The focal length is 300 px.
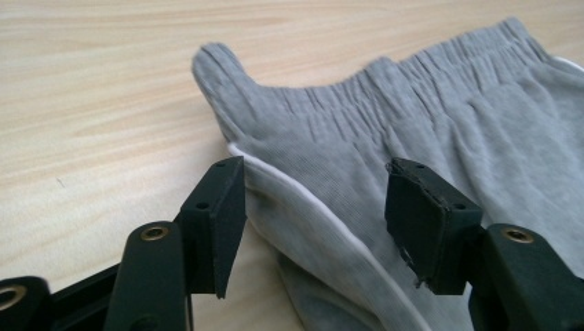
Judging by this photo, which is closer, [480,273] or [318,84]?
[480,273]

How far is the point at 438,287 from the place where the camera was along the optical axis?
0.261 ft

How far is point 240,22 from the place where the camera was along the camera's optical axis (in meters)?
0.211

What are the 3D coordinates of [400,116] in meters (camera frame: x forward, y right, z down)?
(0.187, 0.069, -0.030)

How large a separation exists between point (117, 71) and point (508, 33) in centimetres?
29.0

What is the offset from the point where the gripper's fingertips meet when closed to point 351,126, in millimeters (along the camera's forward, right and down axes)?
(72, 27, -31)

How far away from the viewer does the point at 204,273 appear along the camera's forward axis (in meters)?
0.074

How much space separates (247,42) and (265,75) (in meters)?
0.031

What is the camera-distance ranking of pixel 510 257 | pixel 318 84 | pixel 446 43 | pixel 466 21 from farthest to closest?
pixel 466 21
pixel 446 43
pixel 318 84
pixel 510 257

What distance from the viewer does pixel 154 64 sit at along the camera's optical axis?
0.182 m

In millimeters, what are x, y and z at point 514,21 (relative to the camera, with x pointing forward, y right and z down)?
(245, 186, -119)

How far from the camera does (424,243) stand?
83 millimetres

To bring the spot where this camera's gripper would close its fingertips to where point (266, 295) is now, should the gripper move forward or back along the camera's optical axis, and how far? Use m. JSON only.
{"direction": "forward", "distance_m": 0.019}

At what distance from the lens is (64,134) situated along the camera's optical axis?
0.496 ft

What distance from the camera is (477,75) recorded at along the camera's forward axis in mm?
214

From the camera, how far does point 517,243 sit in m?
0.064

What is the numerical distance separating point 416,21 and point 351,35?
67mm

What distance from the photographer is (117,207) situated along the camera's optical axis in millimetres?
139

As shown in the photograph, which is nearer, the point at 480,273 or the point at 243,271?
the point at 480,273

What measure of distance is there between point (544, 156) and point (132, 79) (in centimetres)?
25.6

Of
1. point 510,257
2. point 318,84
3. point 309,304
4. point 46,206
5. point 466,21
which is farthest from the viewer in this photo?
point 466,21

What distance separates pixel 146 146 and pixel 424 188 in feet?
0.442

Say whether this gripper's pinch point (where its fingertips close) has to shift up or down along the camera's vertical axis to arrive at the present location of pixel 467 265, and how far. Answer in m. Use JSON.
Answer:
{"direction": "down", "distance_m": 0.018}

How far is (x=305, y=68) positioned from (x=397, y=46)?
82mm

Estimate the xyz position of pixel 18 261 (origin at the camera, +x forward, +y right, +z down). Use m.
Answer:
(0.122, -0.112, 0.040)

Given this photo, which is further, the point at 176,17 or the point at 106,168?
the point at 176,17

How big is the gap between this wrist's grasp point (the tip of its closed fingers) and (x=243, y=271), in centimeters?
5.7
